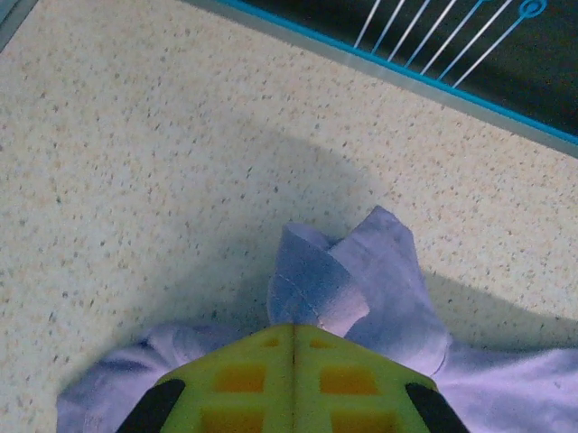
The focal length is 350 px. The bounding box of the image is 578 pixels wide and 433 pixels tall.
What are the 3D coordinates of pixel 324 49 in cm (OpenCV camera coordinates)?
(3.4, -15.9, 33.2)

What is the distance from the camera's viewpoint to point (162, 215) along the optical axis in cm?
25.8

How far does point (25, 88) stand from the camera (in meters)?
0.265

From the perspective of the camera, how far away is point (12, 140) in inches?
9.95

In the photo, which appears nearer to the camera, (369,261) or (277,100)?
(369,261)

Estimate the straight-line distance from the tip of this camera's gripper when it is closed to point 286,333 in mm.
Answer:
11

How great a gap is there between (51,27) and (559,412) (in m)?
0.503

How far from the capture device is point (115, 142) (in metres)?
0.267

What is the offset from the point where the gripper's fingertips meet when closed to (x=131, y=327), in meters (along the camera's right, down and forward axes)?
(-0.107, 0.040, 0.141)

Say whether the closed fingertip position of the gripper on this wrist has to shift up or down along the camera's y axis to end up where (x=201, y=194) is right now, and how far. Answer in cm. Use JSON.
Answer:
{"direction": "up", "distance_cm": 5.1}

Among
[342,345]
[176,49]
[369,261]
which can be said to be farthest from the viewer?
[176,49]

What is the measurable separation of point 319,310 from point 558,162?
1.193ft

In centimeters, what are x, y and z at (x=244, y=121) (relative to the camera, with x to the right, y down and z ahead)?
(-3.7, -7.9, 29.2)

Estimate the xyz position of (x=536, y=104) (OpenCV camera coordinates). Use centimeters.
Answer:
(25.1, -11.3, 35.1)

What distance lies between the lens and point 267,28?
0.325 meters

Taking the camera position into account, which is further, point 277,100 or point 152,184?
point 277,100

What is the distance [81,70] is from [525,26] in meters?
0.362

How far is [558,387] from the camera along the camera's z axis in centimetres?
26.9

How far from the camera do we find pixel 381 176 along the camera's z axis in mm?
303

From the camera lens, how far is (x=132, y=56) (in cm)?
28.9

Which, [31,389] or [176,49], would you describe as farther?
[176,49]

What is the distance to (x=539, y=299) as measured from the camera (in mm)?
299

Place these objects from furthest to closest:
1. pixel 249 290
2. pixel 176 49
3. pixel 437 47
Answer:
1. pixel 437 47
2. pixel 176 49
3. pixel 249 290

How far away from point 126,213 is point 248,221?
88 mm

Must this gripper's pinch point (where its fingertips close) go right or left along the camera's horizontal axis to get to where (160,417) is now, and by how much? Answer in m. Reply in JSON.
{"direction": "left", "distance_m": 0.021}

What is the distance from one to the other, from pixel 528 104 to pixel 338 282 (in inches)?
14.27

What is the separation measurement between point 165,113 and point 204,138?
0.038 metres
